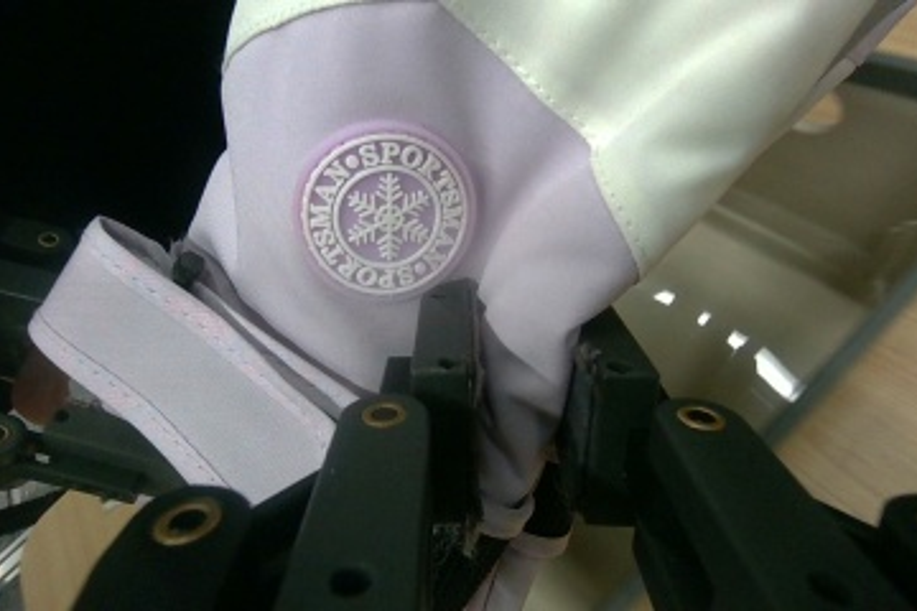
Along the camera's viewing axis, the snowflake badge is 8 cm out.
